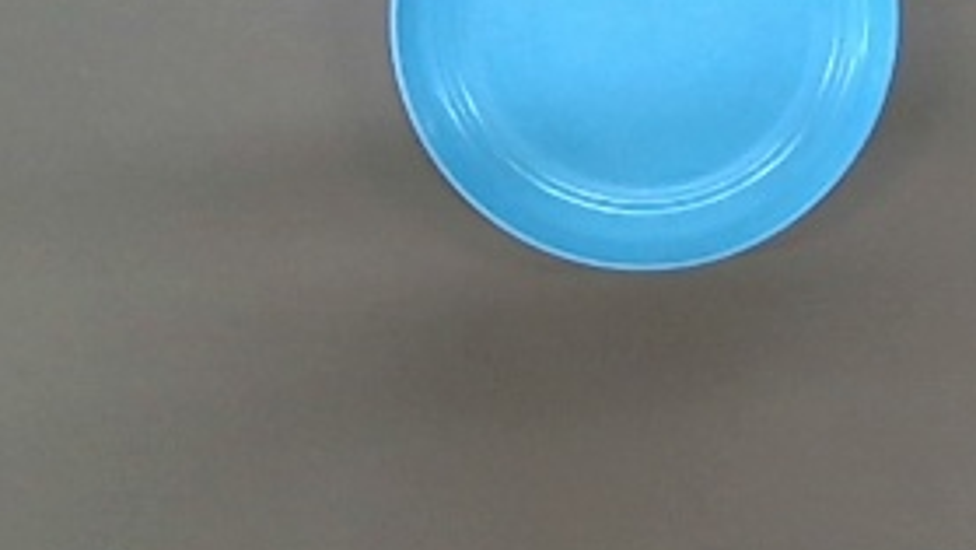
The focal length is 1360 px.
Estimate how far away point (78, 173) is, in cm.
55.8
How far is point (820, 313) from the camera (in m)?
0.573
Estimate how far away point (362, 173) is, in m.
0.560
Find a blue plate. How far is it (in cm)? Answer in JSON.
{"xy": [648, 8], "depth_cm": 54.7}
